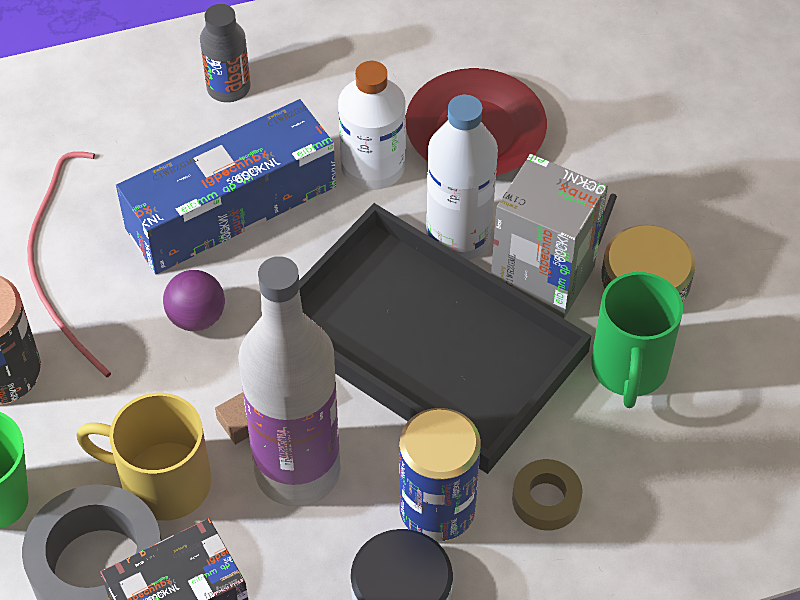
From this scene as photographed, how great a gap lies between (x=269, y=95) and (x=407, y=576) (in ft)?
1.87

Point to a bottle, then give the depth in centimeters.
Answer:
(290,393), 136.2 centimeters

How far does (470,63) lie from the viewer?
1804mm

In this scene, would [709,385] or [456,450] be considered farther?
[709,385]

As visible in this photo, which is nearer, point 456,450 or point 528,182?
point 456,450

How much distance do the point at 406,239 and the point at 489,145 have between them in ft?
0.50

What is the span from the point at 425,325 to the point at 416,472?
0.802 feet

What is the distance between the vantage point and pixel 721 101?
177.6 cm

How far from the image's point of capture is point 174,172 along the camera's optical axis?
163.3 cm

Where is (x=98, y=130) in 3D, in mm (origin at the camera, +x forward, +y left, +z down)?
(1753, 303, -170)

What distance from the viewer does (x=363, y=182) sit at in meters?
1.70

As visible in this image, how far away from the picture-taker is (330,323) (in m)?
1.62

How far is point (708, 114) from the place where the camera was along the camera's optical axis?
5.794ft

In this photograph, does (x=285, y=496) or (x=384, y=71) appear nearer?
(x=285, y=496)

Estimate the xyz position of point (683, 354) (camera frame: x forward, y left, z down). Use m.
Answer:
(1.605, -0.261, 0.050)

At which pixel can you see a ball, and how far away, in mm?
(193,300), 1575 mm

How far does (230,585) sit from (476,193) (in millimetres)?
465

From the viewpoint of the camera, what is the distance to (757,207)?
5.578 ft

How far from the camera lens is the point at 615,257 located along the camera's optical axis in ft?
5.33
